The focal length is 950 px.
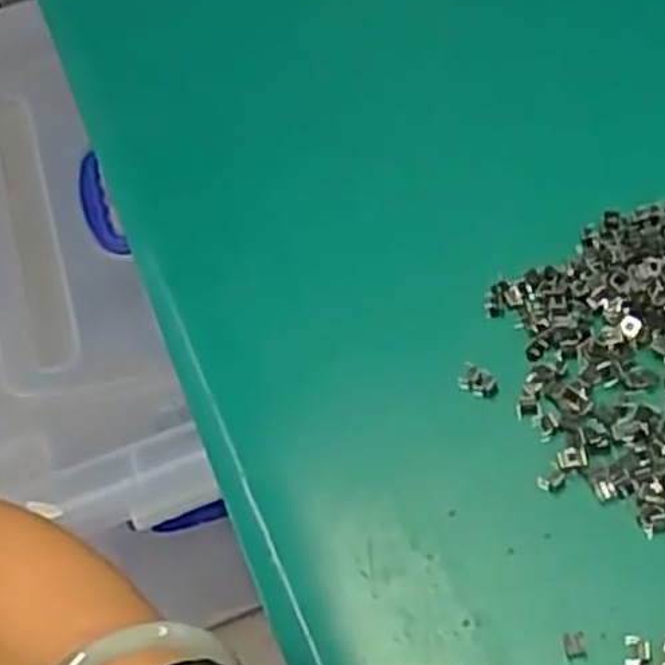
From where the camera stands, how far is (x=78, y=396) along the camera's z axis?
2.692 ft

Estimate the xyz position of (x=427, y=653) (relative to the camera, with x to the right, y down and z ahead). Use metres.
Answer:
(0.029, 0.098, 0.281)

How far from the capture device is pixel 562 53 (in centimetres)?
54.0

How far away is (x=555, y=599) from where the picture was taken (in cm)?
28.2

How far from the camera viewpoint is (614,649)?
0.27m

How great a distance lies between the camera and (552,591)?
28.4 cm

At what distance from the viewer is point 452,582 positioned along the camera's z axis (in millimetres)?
294

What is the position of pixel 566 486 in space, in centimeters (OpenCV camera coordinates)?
(7.7, 5.1, 30.2)

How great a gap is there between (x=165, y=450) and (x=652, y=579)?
0.53 meters

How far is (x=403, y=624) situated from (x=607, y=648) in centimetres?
6.3

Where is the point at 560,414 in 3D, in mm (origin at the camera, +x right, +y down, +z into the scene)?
(78, 28, 314)

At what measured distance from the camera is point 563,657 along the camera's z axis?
0.27 m

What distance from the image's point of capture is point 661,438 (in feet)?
0.98

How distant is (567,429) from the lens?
1.019ft
